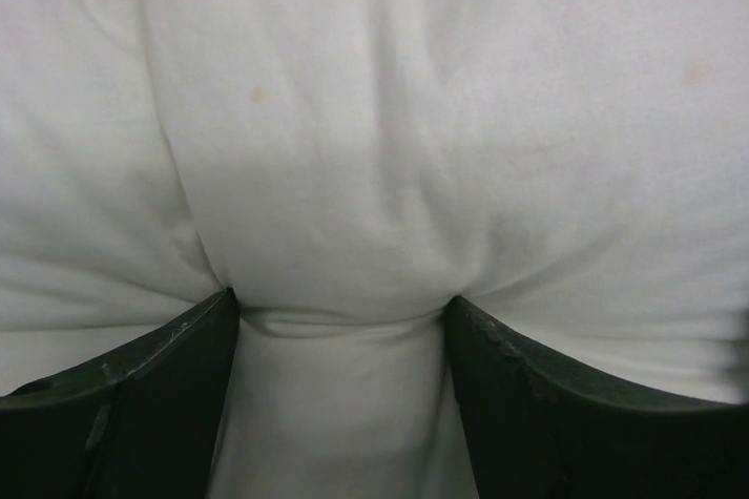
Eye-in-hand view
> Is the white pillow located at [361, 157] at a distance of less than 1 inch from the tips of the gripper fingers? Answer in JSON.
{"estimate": false}
